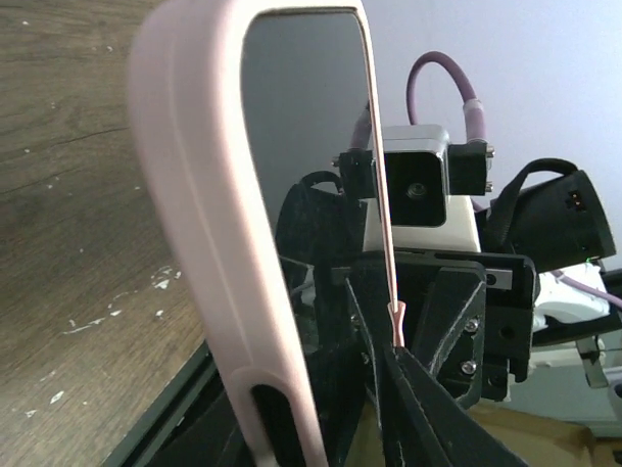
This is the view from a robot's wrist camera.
> My camera shows the pink phone case at 194,232; should I move up or down in this frame to point straight at it?
up
> sideways move needed to align with the pink phone case at 194,232 (centimeters)?
1.6 left
> Estimate depth: the pink phone case at 194,232. Report lengths in centimeters. Number only.
4.5
